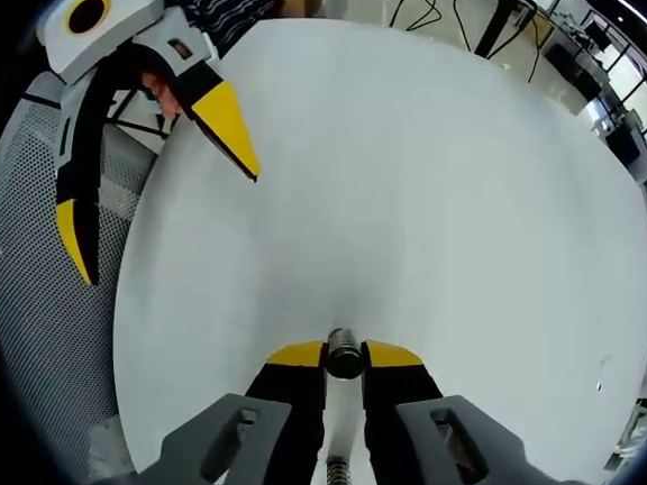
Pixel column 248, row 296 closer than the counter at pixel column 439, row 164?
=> yes
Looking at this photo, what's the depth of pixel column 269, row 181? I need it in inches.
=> Pixel column 269, row 181 sits 6.5 in from the camera.
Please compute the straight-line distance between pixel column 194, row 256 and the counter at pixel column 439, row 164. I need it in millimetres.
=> The real-world distance between pixel column 194, row 256 and the counter at pixel column 439, row 164 is approximately 198 mm.
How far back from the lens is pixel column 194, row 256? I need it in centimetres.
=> Pixel column 194, row 256 lies at roughly 15.1 cm from the camera.
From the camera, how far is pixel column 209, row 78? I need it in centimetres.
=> The distance from the camera to pixel column 209, row 78 is 8.2 cm.
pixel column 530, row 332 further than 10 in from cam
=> no
